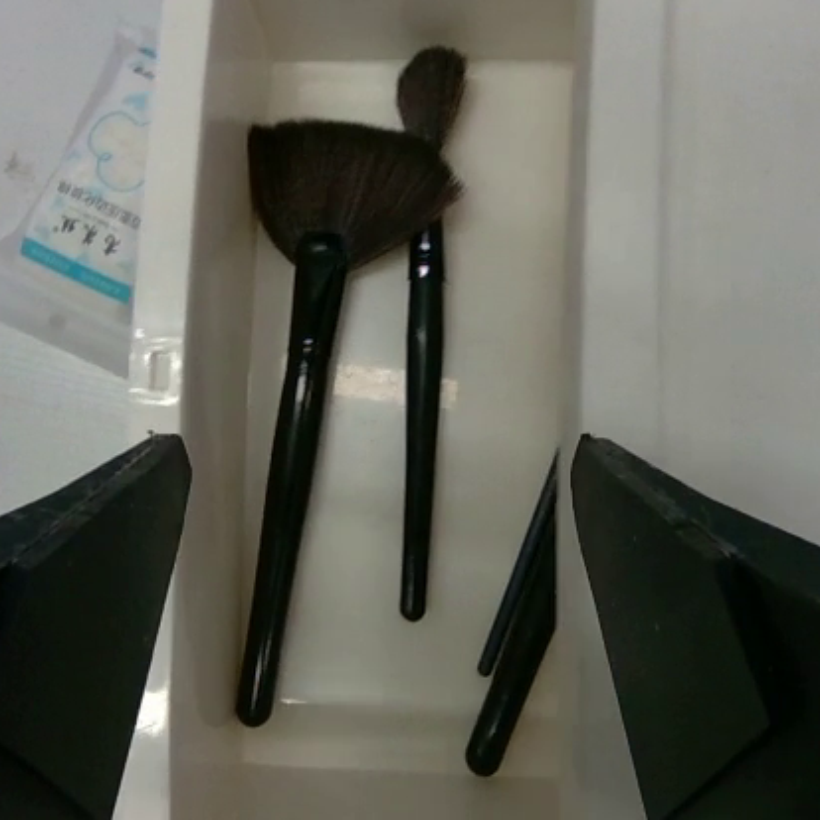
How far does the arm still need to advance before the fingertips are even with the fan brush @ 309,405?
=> 2.3 inches.
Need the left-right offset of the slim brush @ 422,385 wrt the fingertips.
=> 0.5 inches to the right.
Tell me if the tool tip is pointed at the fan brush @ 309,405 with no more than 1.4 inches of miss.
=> No.
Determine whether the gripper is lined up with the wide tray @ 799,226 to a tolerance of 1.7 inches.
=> No.
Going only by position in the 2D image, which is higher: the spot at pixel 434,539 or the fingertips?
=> The fingertips.
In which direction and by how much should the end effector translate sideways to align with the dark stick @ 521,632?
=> 1.6 inches to the right.
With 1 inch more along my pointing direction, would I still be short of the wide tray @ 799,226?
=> Yes.
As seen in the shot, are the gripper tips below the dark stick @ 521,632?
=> No.
